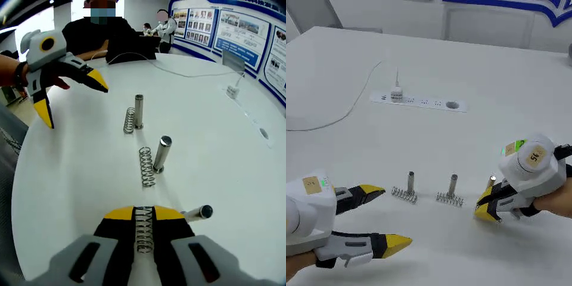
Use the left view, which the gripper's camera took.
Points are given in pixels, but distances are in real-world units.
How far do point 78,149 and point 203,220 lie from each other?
198 millimetres

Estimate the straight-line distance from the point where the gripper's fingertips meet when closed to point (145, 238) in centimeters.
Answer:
4.0

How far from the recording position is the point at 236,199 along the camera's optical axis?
132 mm

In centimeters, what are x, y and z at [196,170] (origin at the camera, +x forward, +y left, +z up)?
(16.1, -7.4, -3.8)

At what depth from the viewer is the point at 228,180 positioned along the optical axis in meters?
0.151

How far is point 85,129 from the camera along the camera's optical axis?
20.0cm

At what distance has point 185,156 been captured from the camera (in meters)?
0.175

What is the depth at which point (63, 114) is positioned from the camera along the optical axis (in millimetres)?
225

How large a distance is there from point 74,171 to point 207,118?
0.258 metres

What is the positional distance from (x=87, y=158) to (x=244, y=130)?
326mm

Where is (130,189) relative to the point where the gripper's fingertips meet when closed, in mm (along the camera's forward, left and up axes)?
(20, 21, 11)

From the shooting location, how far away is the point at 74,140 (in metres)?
0.183

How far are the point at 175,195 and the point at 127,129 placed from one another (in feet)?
0.404

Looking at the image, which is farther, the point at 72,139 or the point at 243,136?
the point at 243,136

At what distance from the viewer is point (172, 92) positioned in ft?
0.948

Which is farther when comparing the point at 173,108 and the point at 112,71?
the point at 112,71

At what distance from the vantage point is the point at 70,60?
164mm

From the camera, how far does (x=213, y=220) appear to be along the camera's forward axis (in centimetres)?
11.7

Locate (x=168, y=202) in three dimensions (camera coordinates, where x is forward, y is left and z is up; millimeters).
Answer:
(134, -30, -70)

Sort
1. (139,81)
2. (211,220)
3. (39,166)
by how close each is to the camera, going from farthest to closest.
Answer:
(139,81) → (39,166) → (211,220)

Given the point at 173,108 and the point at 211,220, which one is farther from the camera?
the point at 173,108

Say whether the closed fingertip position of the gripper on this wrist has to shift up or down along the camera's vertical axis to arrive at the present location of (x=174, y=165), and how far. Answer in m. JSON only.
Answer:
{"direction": "up", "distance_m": 0.035}

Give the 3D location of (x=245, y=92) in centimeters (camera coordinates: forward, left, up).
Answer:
(40.2, -47.4, 24.0)

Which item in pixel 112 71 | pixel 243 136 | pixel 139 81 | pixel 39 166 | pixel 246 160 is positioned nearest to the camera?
pixel 39 166

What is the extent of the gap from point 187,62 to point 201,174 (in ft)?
2.037

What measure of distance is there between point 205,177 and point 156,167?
7.3cm

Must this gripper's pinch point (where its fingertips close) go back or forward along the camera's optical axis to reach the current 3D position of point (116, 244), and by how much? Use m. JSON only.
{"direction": "back", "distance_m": 0.075}
